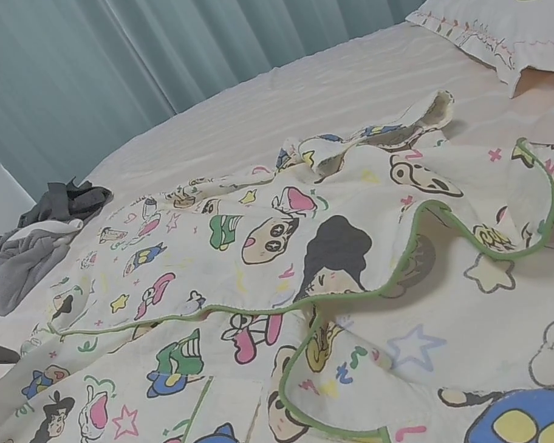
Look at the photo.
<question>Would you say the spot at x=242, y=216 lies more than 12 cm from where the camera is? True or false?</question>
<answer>true</answer>
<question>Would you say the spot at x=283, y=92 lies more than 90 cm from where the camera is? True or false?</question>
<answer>false</answer>
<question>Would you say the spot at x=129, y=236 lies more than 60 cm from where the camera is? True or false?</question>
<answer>false</answer>
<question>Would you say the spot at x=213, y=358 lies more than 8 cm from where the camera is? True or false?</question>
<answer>true</answer>
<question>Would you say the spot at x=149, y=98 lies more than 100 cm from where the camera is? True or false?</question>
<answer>true</answer>
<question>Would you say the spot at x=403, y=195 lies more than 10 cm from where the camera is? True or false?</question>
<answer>true</answer>
